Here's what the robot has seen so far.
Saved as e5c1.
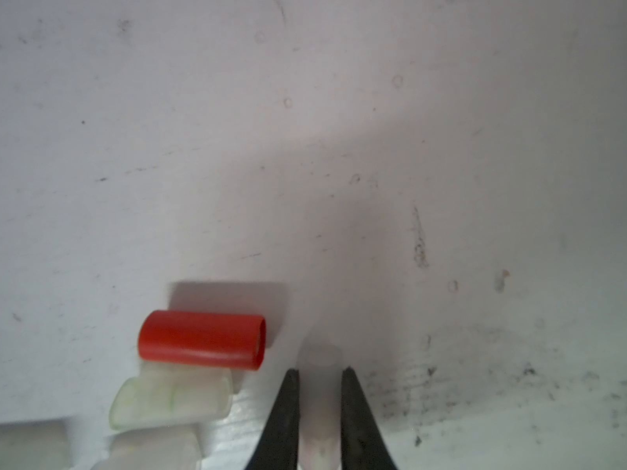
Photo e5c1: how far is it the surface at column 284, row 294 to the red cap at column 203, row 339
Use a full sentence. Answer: The Euclidean distance from the surface at column 284, row 294 to the red cap at column 203, row 339 measures 30 mm.
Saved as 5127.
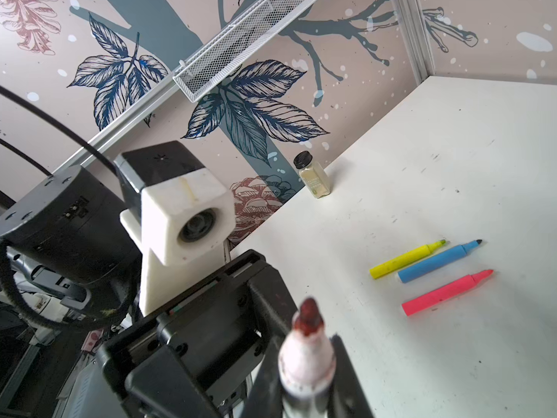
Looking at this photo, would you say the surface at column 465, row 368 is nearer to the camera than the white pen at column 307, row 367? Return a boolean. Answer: False
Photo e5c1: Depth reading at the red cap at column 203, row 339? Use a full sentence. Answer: The depth at the red cap at column 203, row 339 is 87 mm.
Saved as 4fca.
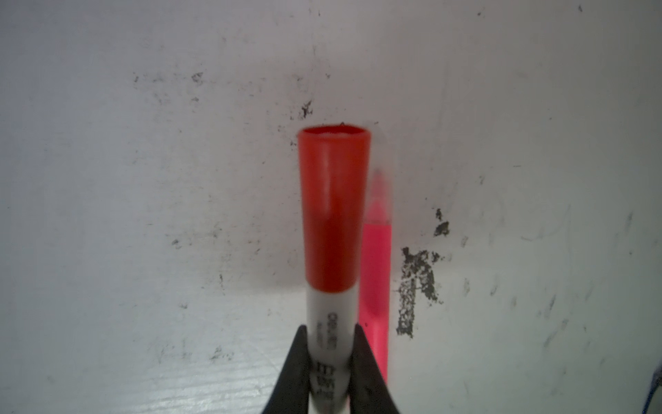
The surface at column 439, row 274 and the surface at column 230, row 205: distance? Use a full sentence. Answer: The actual distance between the surface at column 439, row 274 and the surface at column 230, row 205 is close to 116 mm.
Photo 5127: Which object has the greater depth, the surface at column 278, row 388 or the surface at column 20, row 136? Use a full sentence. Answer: Between the surface at column 278, row 388 and the surface at column 20, row 136, the greater distance from the camera belongs to the surface at column 20, row 136.
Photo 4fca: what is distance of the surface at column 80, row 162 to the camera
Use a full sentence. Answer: The camera sees the surface at column 80, row 162 at a depth of 102 mm.
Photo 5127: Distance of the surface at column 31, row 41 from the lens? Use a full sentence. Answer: The camera is separated from the surface at column 31, row 41 by 502 mm.
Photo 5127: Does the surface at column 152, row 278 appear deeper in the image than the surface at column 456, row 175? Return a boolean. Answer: False
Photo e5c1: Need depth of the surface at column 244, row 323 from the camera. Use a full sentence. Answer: Relative to the camera, the surface at column 244, row 323 sits at a depth of 90 mm.
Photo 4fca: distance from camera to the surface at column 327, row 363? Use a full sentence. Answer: The z-distance from the camera to the surface at column 327, row 363 is 66 mm.
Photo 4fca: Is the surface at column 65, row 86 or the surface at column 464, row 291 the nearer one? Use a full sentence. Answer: Of the surface at column 464, row 291 and the surface at column 65, row 86, the one nearer the lens is the surface at column 65, row 86.
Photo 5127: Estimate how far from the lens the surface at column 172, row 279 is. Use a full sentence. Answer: The distance between the lens and the surface at column 172, row 279 is 146 mm.
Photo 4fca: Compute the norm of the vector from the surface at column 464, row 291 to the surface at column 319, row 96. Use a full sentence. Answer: The distance separating the surface at column 464, row 291 and the surface at column 319, row 96 is roughly 128 mm.
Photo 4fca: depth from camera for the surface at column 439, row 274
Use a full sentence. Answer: From where the picture was taken, the surface at column 439, row 274 is about 130 mm away.
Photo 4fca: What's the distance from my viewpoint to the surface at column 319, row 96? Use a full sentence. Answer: The estimated depth of the surface at column 319, row 96 from the camera is 117 mm.
